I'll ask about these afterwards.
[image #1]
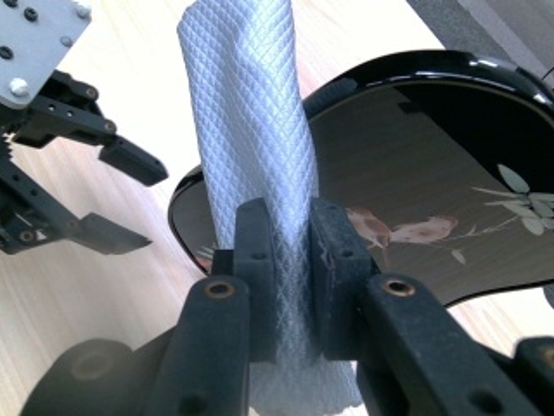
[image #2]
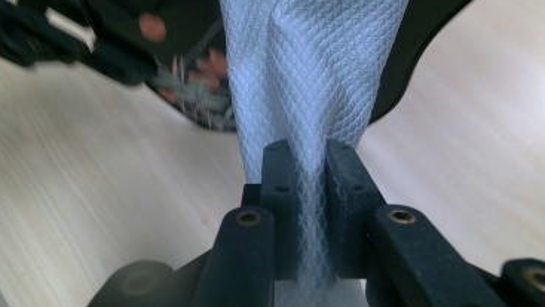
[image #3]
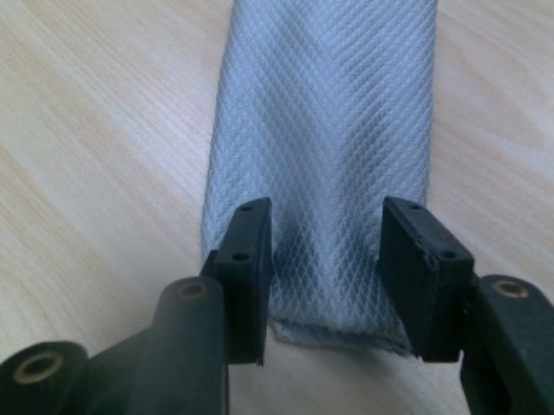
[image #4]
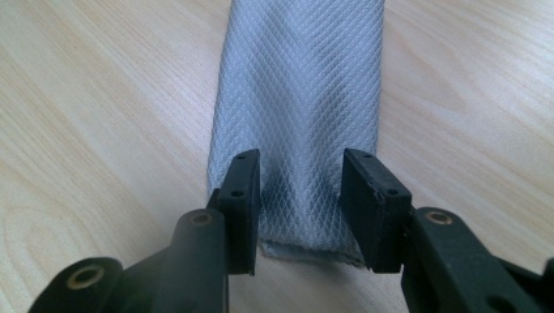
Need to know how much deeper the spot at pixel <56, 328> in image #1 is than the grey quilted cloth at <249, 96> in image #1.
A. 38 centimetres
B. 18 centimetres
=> B. 18 centimetres
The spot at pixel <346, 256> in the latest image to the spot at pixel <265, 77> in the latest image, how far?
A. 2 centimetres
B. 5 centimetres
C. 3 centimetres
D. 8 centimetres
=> D. 8 centimetres
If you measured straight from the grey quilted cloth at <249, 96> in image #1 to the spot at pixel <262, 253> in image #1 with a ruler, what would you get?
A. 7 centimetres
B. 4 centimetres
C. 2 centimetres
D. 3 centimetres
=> B. 4 centimetres
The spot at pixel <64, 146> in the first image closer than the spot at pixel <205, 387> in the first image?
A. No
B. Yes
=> A. No
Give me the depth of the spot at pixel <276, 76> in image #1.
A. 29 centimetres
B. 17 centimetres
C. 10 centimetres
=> C. 10 centimetres
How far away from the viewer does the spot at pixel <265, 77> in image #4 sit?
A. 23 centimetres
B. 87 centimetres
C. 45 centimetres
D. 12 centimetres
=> D. 12 centimetres
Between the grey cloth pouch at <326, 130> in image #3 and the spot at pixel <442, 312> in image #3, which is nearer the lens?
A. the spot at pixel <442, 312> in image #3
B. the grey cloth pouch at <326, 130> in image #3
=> A. the spot at pixel <442, 312> in image #3
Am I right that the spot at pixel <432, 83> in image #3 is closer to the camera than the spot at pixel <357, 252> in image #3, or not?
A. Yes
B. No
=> B. No
